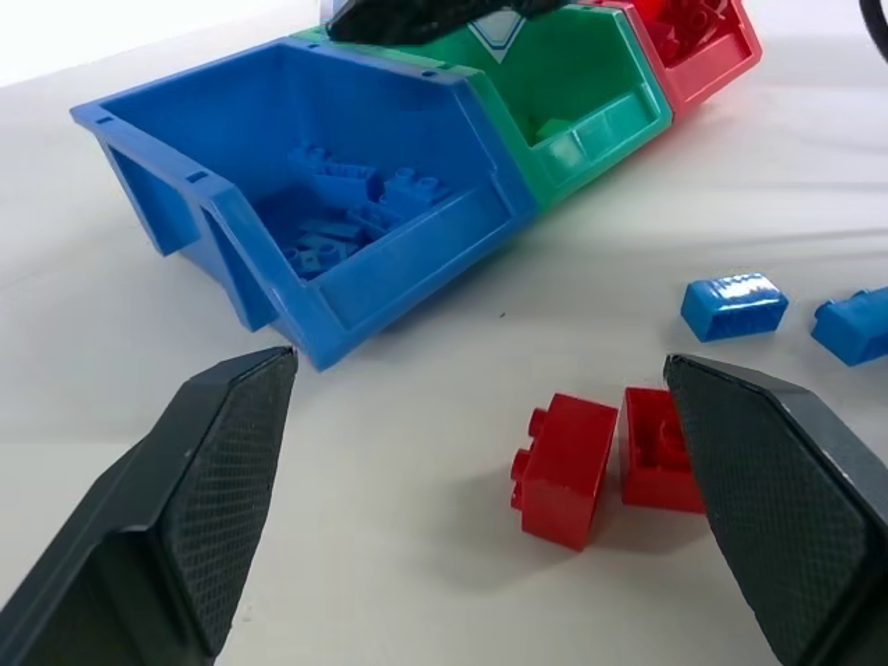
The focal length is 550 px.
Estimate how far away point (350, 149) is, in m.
0.307
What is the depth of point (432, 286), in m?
0.220
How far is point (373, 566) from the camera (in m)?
0.162
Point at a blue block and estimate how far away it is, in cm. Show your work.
Location: (736, 305)
Edge pixels: (730, 278), (739, 336)
Apparent span = √((739 - 730)² + (336 - 278)²) = 59 px
Physical span ≈ 2.4 cm
Depth = focal length · physical span / apparent span = 550 · 2.4 / 59 = 22.4 cm
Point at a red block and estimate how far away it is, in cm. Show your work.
Location: (559, 472)
Edge pixels: (540, 538), (576, 398)
Apparent span = √((576 - 540)² + (538 - 398)²) = 145 px
Physical span ≈ 4.3 cm
Depth = focal length · physical span / apparent span = 550 · 4.3 / 145 = 16.3 cm
